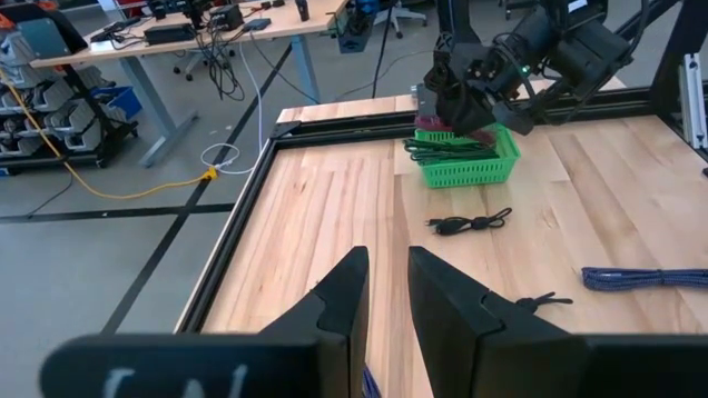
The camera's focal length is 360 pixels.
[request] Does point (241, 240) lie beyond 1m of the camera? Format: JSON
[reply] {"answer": false}
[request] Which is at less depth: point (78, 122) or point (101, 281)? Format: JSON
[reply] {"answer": "point (101, 281)"}
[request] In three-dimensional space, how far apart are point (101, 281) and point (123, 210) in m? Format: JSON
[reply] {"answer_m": 0.6}
